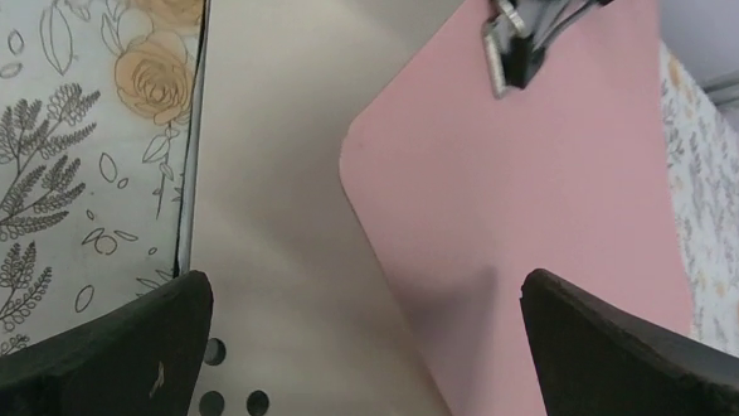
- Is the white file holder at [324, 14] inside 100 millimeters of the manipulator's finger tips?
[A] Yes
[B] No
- [B]
